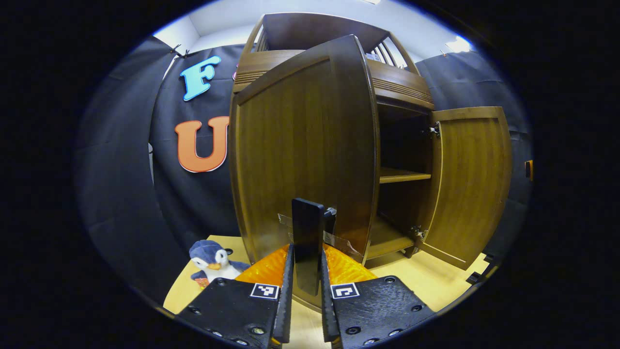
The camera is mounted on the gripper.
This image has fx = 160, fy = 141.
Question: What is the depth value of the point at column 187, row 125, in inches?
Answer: 21.8in from the camera.

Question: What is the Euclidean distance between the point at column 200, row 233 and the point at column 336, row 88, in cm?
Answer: 91.6cm

